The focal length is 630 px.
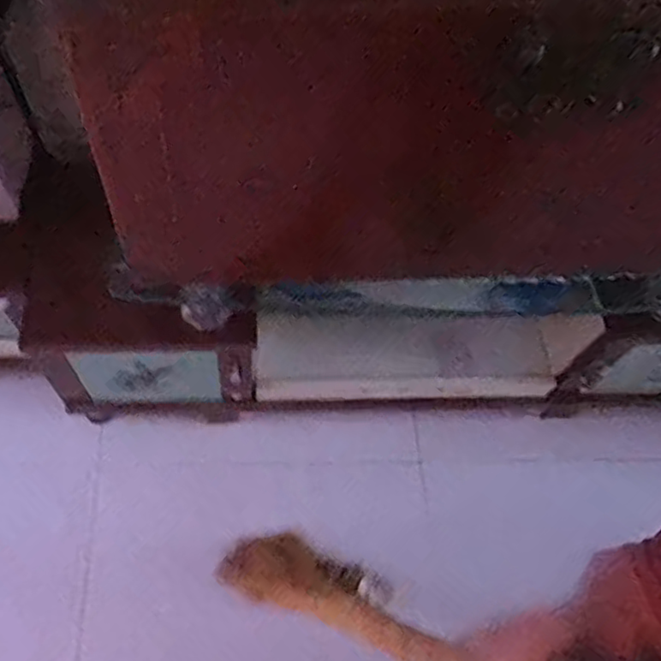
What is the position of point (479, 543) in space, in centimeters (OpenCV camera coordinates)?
(27.5, 40.2, 127.6)

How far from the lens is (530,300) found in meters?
0.989

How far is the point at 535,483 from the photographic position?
1.259 metres

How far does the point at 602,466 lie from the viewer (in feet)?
4.060

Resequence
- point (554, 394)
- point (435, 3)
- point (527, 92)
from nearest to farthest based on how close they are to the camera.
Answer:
point (435, 3), point (527, 92), point (554, 394)

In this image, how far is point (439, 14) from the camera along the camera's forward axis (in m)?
0.659

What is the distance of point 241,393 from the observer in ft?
3.449

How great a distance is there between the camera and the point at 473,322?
1061 millimetres

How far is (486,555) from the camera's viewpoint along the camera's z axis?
1.287m

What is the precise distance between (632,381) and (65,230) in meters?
1.023

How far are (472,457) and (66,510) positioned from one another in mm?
760

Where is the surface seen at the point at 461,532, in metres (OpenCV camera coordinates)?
(0.243, 0.384, 1.282)

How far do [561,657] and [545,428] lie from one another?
80.0 cm

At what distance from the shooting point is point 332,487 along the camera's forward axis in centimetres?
127.0

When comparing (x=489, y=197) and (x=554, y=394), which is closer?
(x=489, y=197)

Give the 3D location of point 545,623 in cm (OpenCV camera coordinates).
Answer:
(15.8, 22.0, 51.6)

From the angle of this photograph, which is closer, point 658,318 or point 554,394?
point 658,318

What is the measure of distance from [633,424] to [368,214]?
64.3cm

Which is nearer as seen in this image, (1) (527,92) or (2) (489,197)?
(1) (527,92)

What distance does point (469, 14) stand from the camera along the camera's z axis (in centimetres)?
63.8

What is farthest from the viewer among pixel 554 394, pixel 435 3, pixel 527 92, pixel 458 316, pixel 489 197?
pixel 554 394

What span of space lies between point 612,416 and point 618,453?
0.067 meters

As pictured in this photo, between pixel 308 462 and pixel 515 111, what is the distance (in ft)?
2.474
